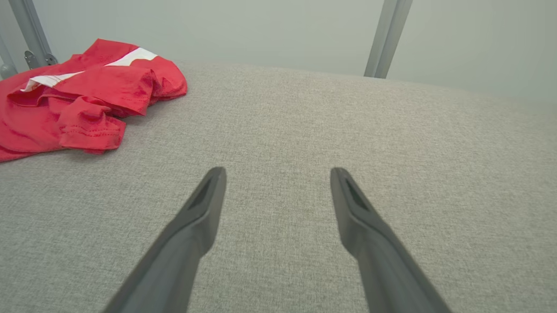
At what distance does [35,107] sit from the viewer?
256 mm

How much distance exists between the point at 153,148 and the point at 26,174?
0.109 meters

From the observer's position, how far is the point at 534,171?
263 mm

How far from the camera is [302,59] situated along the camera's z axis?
752mm

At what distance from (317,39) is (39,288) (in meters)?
0.739

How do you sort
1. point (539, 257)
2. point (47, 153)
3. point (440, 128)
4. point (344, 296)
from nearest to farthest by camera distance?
point (344, 296), point (539, 257), point (47, 153), point (440, 128)

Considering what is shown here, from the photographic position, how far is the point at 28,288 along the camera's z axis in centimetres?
15.1

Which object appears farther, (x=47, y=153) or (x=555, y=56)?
(x=555, y=56)

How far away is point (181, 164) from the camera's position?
234 millimetres

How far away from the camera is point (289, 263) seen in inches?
6.96

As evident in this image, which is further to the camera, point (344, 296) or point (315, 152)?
point (315, 152)

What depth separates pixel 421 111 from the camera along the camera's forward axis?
344mm

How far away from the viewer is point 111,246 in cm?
17.5

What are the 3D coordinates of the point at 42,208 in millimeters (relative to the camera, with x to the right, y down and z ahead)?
(-184, 40, 191)

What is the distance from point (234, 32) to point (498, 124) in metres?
0.633

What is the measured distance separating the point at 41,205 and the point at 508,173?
1.372 feet

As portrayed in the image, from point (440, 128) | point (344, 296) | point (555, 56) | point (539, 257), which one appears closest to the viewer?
point (344, 296)

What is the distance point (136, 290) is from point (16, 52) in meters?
1.047

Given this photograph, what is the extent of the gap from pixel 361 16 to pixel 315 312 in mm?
716

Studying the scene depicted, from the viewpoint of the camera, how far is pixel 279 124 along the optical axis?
0.294 metres

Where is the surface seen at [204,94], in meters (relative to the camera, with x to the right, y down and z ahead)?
(-0.098, -0.083, 0.342)

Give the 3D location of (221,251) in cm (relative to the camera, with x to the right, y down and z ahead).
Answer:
(-4.0, 6.6, 17.9)
